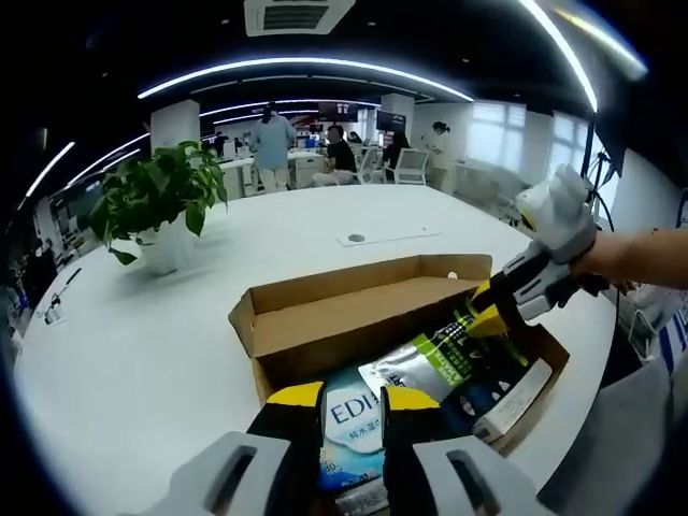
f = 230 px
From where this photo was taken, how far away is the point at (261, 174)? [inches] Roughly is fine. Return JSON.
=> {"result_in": 93}
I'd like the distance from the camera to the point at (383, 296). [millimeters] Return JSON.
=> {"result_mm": 305}
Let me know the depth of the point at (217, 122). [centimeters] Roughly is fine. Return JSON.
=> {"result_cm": 409}
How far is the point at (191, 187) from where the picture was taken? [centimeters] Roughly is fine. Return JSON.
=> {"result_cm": 36}
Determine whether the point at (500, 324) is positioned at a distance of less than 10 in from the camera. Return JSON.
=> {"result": true}
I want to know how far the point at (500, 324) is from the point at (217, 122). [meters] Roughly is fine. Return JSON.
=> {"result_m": 6.90}
